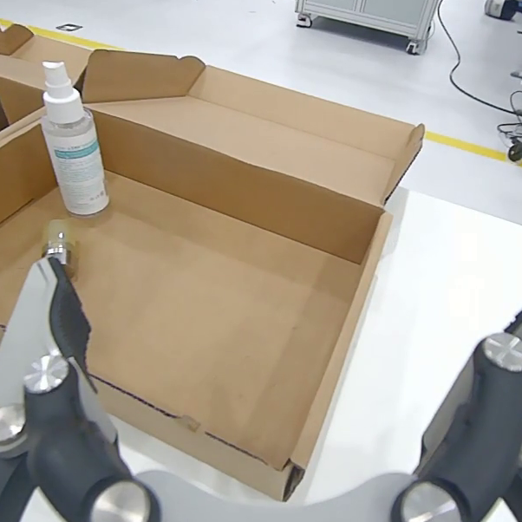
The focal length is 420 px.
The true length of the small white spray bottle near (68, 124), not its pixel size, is 135 millimeters.
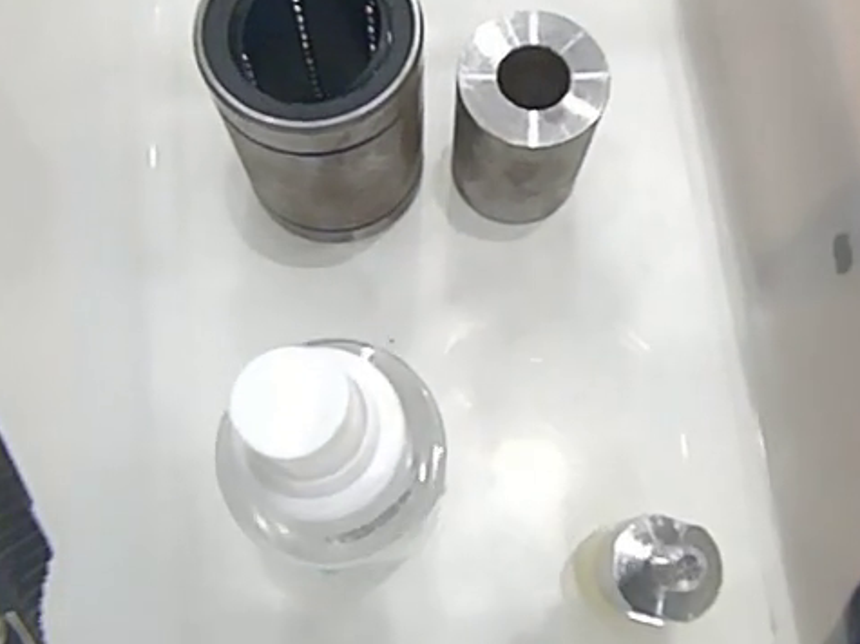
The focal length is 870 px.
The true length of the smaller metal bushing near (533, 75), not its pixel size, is 57 millimeters.
